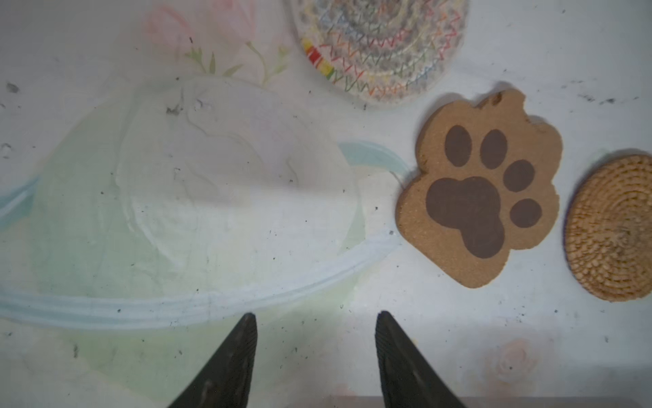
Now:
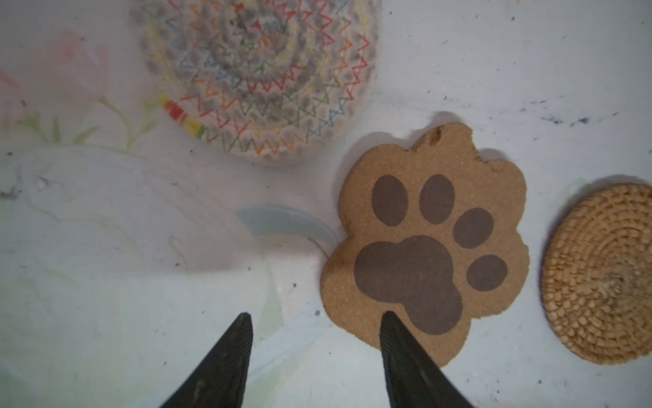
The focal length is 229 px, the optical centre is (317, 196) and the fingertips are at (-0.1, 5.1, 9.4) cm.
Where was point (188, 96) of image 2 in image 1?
[324, 44]
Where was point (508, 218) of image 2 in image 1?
[546, 170]
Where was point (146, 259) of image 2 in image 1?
[268, 173]
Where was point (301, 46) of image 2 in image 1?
[409, 14]
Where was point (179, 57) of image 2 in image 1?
[320, 13]
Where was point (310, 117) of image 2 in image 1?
[410, 70]
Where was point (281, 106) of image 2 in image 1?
[390, 60]
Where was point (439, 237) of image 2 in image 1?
[492, 180]
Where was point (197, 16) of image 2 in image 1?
out of view
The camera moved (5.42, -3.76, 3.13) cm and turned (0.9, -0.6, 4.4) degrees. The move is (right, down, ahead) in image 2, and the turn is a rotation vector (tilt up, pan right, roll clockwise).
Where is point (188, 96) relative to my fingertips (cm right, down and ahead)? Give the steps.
In image 1: (324, 44)
Lens distortion: small
Without the rotation = (324, 44) rotated by (-0.9, 0.6, -4.4) degrees = (315, 49)
Shift in x = 315 - 188 = 127 px
Pixels from centre = 315 - 317 = -2 px
Depth = (focal length · move right - pixels from centre · move ahead) / shift = (229 · 5.42 - (-2) · 3.13) / 127 = (1241.18 - (-6.26)) / 127 = 1247.44 / 127 = 9.8 cm
Right of the camera ≈ -5.5 cm
Down from the camera ≈ -4.0 cm
From the fingertips = (right, down, depth) - fingertips = (-5.5, -4.0, 9.8) - (-0.1, 5.1, 9.4) = (-5.4, -9.1, 0.4) cm
Is that point where the fingertips would close? no
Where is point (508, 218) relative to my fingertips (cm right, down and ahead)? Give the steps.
In image 1: (546, 170)
Lens distortion: small
Without the rotation = (546, 170) rotated by (-0.9, 0.6, -4.4) degrees = (548, 156)
Shift in y = 156 - 218 = -62 px
Pixels from centre = 156 - 196 = -40 px
Depth = (focal length · move down - pixels from centre · move ahead) / shift = (229 · (-3.76) - (-40) · 3.13) / (-62) = (-861.04 - (-125.2)) / (-62) = -735.84 / (-62) = 11.9 cm
Right of the camera = (x - centre x) · depth / focal length = (508 - 317) · 11.9 / 229 = 9.9 cm
Down from the camera = (y - centre y) · depth / focal length = (218 - 196) · 11.9 / 229 = 1.1 cm
From the fingertips = (right, down, depth) - fingertips = (9.9, 1.1, 11.9) - (-0.1, 5.1, 9.4) = (10.0, -4.0, 2.5) cm
Is that point where the fingertips would close? no
